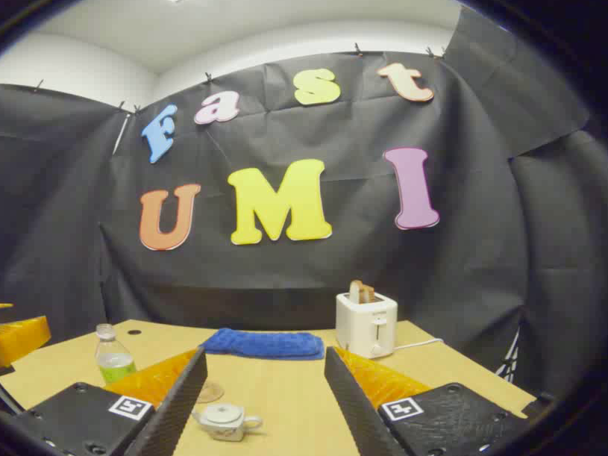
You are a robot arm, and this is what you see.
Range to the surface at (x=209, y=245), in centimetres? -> 81.6 cm
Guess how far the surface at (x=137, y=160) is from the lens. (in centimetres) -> 96.6 cm
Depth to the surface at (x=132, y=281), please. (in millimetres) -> 826 mm
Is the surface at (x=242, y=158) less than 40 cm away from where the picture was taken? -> nope
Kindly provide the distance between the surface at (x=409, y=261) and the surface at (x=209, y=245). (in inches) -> 27.4 in
